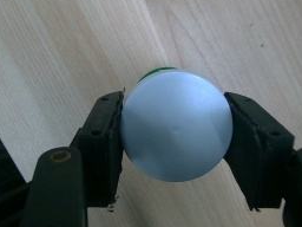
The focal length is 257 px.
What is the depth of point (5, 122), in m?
0.163
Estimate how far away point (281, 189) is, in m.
0.072
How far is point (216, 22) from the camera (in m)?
0.157
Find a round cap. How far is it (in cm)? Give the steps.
Location: (175, 126)
Edge pixels: (176, 70), (176, 181)
Span in pixels = 181 - 70 = 111 px
Real span ≈ 3.6 cm
Depth = focal length · real span / span in pixels = 257 · 3.6 / 111 = 8.3 cm
